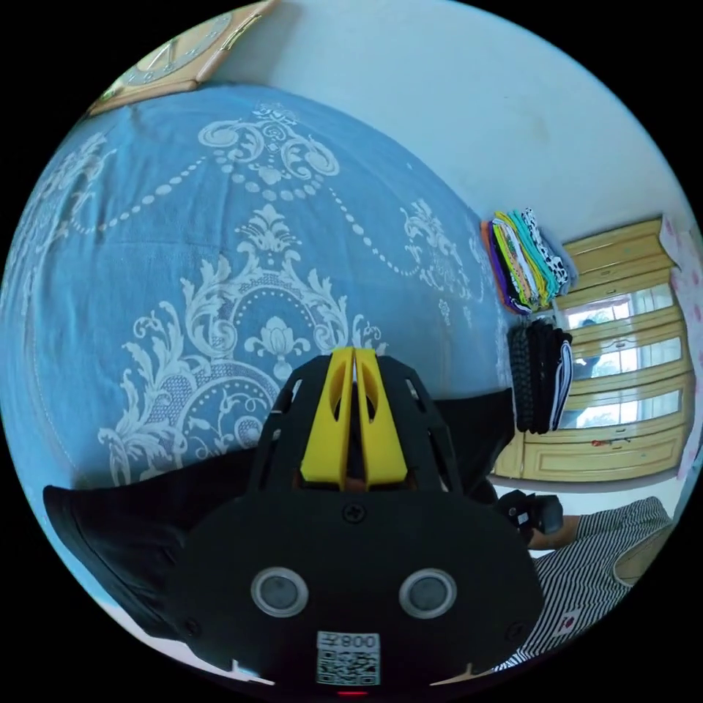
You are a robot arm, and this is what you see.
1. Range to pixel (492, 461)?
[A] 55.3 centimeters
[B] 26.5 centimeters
[A] 55.3 centimeters
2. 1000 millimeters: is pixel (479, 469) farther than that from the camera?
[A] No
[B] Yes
[A] No
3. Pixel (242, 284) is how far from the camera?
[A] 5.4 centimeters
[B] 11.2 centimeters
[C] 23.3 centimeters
[C] 23.3 centimeters
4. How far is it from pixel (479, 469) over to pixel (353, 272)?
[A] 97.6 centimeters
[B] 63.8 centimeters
[B] 63.8 centimeters
